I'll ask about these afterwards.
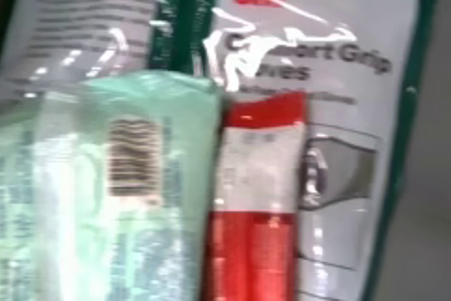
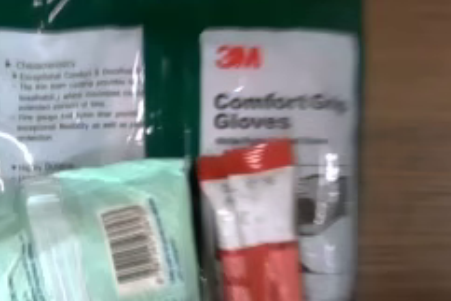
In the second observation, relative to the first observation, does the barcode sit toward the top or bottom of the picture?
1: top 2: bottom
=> 2: bottom
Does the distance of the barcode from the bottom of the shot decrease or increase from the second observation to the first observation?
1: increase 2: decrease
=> 1: increase
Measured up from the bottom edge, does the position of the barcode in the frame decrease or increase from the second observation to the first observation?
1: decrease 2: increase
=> 2: increase
